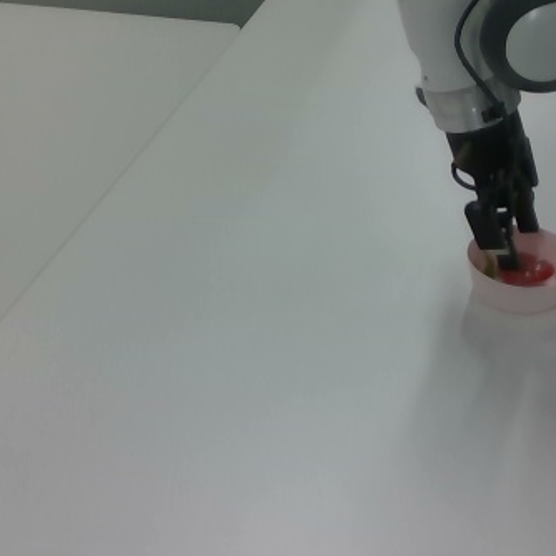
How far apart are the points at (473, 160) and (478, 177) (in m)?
0.020
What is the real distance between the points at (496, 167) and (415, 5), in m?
0.189
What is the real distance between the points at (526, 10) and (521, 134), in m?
0.205
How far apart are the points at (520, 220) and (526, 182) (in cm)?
5.9
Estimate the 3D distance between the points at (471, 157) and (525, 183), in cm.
9.4
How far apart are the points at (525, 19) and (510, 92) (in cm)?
15.5
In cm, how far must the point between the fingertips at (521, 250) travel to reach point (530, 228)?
3.2
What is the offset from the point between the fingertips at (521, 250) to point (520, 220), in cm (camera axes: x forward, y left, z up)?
1.6, -0.3, 3.3
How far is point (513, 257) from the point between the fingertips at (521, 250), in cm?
4.3
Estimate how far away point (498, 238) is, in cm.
103.2
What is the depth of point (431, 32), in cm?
94.8
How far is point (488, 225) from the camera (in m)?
1.026
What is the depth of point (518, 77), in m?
0.869
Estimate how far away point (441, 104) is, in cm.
99.4
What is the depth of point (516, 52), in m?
0.851
